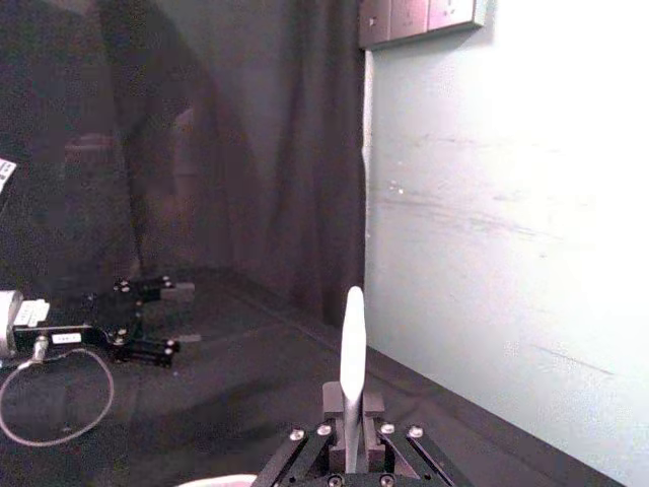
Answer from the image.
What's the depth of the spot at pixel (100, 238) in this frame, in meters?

0.779 m

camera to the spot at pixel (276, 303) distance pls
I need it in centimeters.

71.6 cm

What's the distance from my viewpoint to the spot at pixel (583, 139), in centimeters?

59.8 cm

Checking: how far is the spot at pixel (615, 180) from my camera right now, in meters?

0.576 m

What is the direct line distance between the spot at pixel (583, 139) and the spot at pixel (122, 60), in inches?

31.0 in

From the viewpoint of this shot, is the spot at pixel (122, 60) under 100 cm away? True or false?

True

